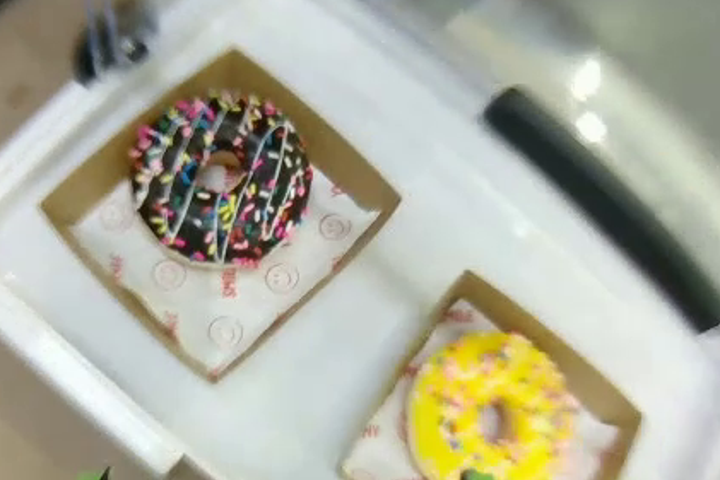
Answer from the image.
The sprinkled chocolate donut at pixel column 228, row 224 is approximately 3.6 inches in width.
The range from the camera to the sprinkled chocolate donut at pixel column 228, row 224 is 11.7 inches.
